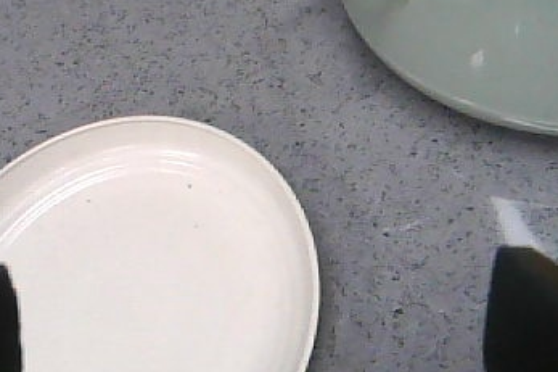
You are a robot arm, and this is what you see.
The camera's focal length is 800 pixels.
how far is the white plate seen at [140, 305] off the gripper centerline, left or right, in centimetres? 4.9 centimetres left
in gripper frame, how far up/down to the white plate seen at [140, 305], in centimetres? 15.4 centimetres down
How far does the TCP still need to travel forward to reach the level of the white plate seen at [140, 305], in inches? 8.6 inches
